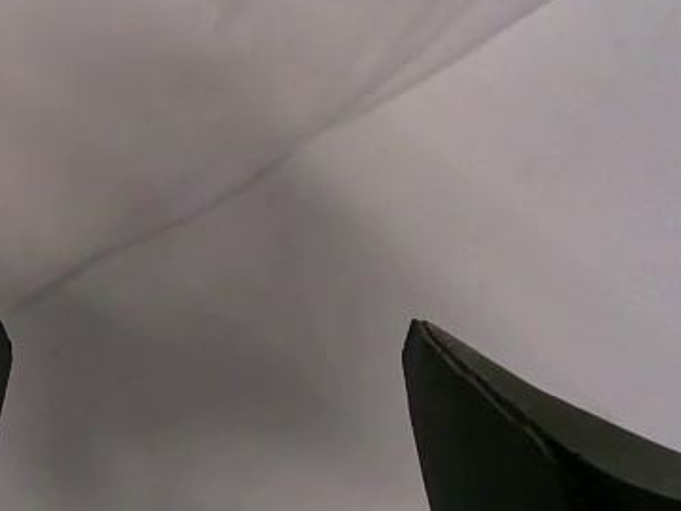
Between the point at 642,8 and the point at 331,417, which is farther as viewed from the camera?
the point at 331,417

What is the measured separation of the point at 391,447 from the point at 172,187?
0.109 m

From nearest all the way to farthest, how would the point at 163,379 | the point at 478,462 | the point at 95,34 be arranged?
the point at 478,462 → the point at 95,34 → the point at 163,379

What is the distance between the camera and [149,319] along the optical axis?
219mm

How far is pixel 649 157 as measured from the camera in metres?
0.216

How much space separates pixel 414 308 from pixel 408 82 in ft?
0.218

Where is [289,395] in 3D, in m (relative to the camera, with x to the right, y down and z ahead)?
(-0.016, 0.044, 0.232)

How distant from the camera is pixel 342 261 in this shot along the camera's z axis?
8.60 inches

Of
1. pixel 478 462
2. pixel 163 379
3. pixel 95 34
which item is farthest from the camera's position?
pixel 163 379

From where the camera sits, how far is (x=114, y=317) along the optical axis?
218mm

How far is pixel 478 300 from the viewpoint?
8.92 inches

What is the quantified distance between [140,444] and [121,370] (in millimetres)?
27

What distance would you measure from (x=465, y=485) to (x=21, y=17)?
6.26 inches

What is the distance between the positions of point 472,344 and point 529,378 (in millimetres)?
22

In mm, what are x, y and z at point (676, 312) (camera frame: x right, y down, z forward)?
(98, 17, 233)

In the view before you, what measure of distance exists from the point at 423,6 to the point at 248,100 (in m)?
0.052

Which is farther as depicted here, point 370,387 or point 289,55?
point 370,387

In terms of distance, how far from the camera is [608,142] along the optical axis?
0.700ft

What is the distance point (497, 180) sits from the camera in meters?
0.214

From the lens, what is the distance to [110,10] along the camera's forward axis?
7.41 inches

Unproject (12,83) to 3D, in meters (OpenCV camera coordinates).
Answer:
(-0.090, -0.047, 0.192)

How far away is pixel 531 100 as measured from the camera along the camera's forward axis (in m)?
0.207

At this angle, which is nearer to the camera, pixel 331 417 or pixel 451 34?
pixel 451 34
